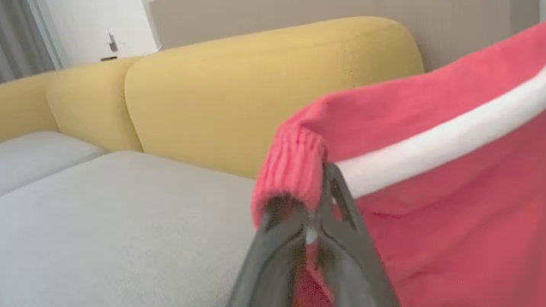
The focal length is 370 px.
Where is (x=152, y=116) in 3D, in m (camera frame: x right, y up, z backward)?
(-0.426, 0.135, -1.382)

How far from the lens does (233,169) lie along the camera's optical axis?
1.077m

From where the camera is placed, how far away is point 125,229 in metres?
0.807

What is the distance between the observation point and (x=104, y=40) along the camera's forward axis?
2.237 m

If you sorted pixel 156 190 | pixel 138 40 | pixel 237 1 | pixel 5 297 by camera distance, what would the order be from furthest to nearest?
1. pixel 138 40
2. pixel 237 1
3. pixel 156 190
4. pixel 5 297

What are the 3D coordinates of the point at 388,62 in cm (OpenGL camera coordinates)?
(24.1, 18.9, -75.2)

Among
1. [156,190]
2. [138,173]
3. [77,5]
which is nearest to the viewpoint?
[156,190]

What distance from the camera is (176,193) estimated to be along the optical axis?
93.0 centimetres

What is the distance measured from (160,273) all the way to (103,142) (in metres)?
1.362

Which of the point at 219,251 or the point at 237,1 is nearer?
the point at 219,251

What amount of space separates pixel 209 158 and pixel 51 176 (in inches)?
23.85

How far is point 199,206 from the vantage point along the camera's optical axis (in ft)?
2.742

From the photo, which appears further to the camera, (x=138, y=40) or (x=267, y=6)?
(x=138, y=40)

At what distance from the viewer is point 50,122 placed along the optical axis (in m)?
2.493

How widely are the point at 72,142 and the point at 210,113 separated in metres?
1.151

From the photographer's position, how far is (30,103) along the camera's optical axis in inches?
96.08

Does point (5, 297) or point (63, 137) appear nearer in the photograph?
point (5, 297)

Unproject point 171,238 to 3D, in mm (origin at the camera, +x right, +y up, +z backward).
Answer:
(-189, -161, -730)

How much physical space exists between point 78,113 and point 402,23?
171.0cm

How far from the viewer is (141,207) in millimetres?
893

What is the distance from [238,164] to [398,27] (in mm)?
547

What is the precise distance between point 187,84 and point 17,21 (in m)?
2.754

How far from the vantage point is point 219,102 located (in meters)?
1.024
